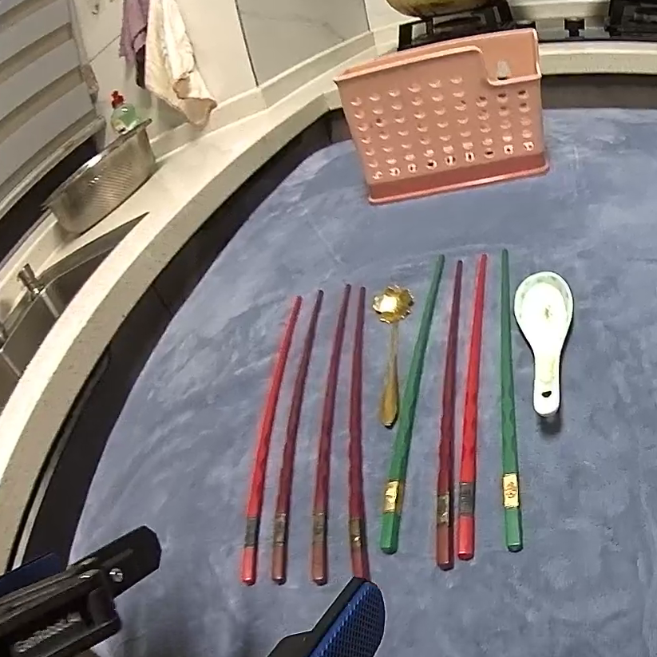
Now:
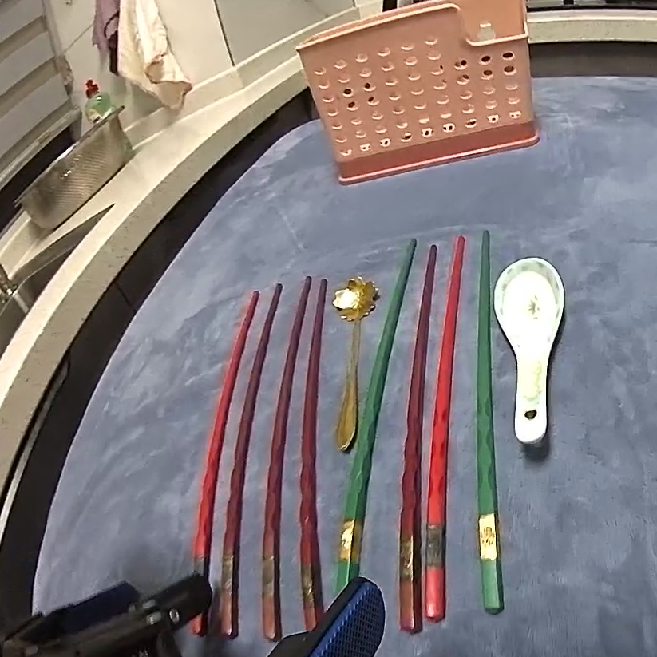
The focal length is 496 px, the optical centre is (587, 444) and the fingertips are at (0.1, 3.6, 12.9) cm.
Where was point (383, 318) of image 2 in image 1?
[418, 321]
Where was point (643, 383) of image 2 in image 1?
[637, 374]
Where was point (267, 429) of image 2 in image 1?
[316, 410]
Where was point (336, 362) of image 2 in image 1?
[377, 356]
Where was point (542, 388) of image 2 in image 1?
[556, 376]
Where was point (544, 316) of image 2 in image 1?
[556, 320]
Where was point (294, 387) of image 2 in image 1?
[340, 376]
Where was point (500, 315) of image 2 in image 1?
[519, 319]
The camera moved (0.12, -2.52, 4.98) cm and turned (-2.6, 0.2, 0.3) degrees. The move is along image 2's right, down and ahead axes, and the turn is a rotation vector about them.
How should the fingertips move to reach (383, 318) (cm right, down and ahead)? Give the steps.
Match in image 1: (418, 321)
Lens distortion: too large to triangulate
Estimated depth ≈ 26.9 cm
Right of the camera ≈ -12.1 cm
Down from the camera ≈ -7.4 cm
Offset = (right, down, depth) - fingertips = (-12.1, -7.4, 26.9) - (0.1, 3.6, 12.9) = (-12.2, -11.0, 14.0) cm
Between the fingers? no
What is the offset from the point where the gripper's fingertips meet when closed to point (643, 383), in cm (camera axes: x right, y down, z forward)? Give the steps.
Match in image 1: (637, 374)
Lens distortion: small
With the camera's turn undone = (637, 374) rotated by (2.6, -0.2, -0.3) degrees = (635, 351)
Shift in y = 351 - 383 = -32 px
Pixels from centre = 351 - 444 = -93 px
Depth = (focal length · move down - pixels from centre · move ahead) / shift = (496 · (-2.52) - (-93) · 4.98) / (-32) = (-1249.92 - (-463.14)) / (-32) = -786.78 / (-32) = 24.6 cm
Right of the camera = (x - centre x) · depth / focal length = (643 - 587) · 24.6 / 496 = 2.8 cm
Down from the camera = (y - centre y) · depth / focal length = (383 - 444) · 24.6 / 496 = -3.0 cm
Offset = (right, down, depth) - fingertips = (2.8, -3.0, 24.6) - (0.1, 3.6, 12.9) = (2.7, -6.6, 11.7) cm
Between the fingers? no
